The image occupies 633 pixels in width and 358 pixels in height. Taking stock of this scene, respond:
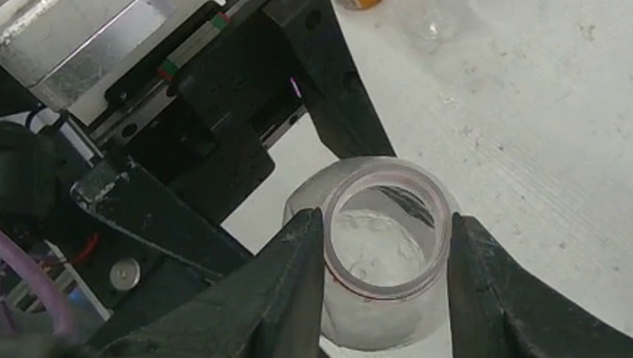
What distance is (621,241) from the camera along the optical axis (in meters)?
0.480

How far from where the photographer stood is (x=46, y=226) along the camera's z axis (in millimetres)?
571

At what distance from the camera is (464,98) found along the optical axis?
21.70 inches

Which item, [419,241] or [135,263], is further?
[135,263]

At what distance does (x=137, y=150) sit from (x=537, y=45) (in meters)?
0.408

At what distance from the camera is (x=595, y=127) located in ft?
1.664

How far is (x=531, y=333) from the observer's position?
0.077 metres

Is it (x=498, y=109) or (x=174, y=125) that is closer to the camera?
(x=174, y=125)

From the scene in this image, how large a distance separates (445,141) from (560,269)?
0.143 metres

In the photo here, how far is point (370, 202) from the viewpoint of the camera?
0.160 m

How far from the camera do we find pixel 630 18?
1.697 feet

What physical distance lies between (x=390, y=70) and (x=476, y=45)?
8.1 centimetres

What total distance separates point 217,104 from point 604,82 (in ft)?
1.287

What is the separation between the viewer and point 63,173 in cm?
57.2

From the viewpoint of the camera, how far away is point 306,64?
0.233 meters

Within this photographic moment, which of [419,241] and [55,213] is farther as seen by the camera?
[55,213]

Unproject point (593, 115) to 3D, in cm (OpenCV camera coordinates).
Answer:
(23.0, -5.3, 50.9)

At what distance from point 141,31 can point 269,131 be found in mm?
116

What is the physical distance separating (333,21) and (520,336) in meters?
0.176

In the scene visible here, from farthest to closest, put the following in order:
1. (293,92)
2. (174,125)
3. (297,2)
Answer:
1. (293,92)
2. (174,125)
3. (297,2)

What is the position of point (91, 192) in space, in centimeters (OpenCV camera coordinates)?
(-6.9, 0.4, 21.2)

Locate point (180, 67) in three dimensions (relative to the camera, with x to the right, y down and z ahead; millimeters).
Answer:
(-45, -38, 221)

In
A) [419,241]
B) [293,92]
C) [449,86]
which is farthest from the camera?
[449,86]
